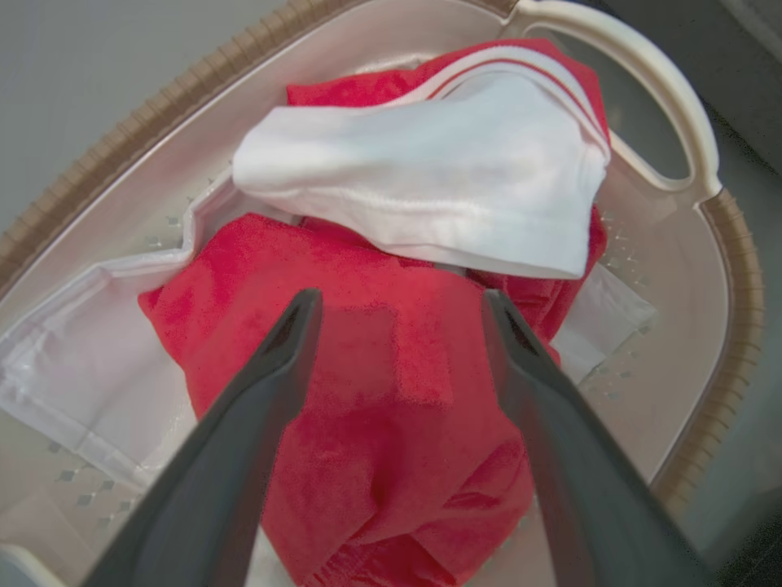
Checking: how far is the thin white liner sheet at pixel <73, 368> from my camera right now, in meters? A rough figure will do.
Approximately 0.16 m.
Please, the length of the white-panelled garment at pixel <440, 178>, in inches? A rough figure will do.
Approximately 5 in.
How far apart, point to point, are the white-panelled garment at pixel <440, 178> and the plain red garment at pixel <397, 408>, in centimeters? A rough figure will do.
Approximately 8 cm.
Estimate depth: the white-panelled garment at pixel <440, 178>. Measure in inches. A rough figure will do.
Approximately 5 in.
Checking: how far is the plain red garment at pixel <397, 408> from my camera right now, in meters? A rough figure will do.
Approximately 0.14 m.
